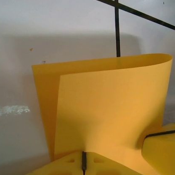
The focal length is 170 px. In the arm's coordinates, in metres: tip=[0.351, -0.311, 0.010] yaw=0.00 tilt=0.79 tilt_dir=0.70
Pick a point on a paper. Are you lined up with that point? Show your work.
Paper: at (109, 107)
Spot straight below the gripper: (80, 158)
Offset right in the image: about 0.011 m
Offset up in the image: about 0.030 m
Image right, in the arm's axes = (cos(yaw), sin(yaw)) = (cos(0.00), sin(0.00)) = (1.000, 0.000)
Image up, in the arm's axes = (-sin(yaw), cos(yaw)) = (0.000, 1.000)
Move = offset right * image right + offset up * image up = 0.011 * (1.000, 0.000) + 0.030 * (0.000, 1.000) = (0.011, 0.030) m
New position = tip + move = (0.351, -0.311) + (0.011, 0.030) = (0.362, -0.281) m
Distance to move = sqrt(0.011^2 + 0.030^2) = 0.032 m
Lined up (within 0.02 m)? 0.032 >= 0.02, so no
